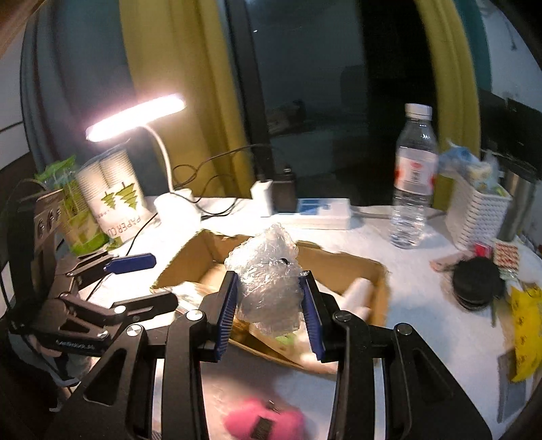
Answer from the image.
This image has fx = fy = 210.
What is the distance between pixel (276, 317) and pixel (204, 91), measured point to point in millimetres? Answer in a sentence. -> My estimate is 575 mm.
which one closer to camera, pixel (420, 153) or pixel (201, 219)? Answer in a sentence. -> That's pixel (420, 153).
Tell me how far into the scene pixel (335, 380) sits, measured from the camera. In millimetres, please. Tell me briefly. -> Around 162 mm.
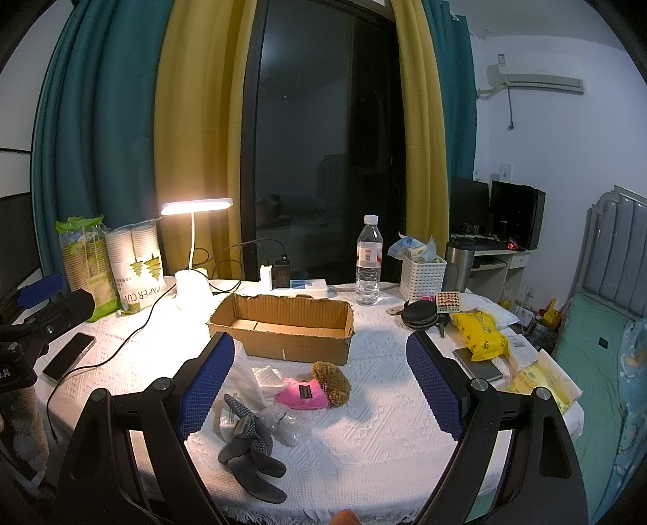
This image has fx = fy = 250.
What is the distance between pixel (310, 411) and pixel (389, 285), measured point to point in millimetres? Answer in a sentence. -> My estimate is 483 mm.
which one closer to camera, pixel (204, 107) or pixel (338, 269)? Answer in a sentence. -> That's pixel (204, 107).
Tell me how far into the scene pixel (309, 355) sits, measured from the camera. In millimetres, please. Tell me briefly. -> Around 407 mm.
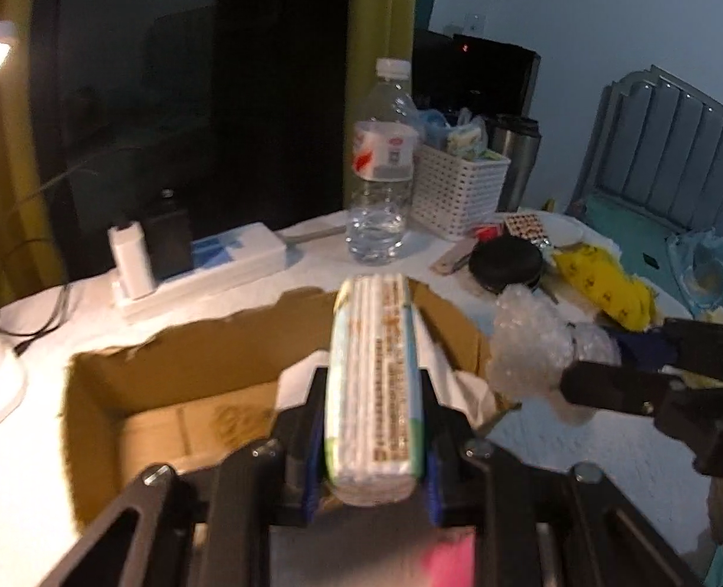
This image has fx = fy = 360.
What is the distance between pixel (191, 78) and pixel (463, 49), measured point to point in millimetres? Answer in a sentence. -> My estimate is 1435 mm.
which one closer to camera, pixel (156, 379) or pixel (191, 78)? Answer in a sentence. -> That's pixel (156, 379).
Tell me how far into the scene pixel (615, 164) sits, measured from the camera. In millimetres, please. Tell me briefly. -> Around 1561 mm.
